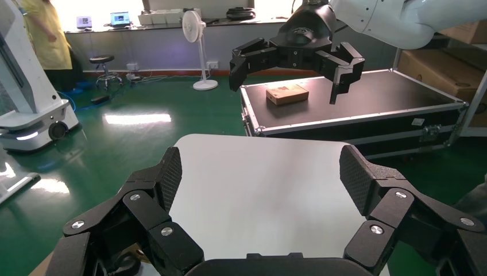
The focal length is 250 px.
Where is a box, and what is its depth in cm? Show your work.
Location: (283, 95)
Edge pixels: (267, 97), (307, 91)
Size in the image = √((307 - 267)² + (97 - 91)²) = 40 px
Actual size ≈ 27.5 cm
Distance = focal length · actual size / size in the image = 250 · 27.5 / 40 = 171.9 cm
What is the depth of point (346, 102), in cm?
165.8
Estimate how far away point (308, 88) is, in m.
1.87
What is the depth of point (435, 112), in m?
1.58
